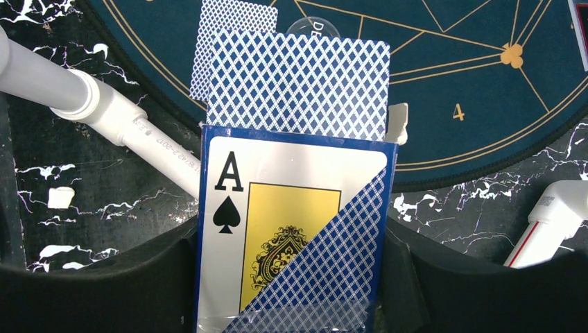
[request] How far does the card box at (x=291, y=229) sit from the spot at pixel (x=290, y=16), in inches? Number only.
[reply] 8.5
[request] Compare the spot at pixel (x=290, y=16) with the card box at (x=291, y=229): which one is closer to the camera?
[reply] card box at (x=291, y=229)
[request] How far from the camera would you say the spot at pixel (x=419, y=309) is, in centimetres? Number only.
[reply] 7.5
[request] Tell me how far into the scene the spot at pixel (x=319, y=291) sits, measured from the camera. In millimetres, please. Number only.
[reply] 103
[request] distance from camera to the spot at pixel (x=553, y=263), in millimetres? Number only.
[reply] 41
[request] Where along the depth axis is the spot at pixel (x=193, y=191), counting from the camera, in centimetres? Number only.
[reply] 22.7
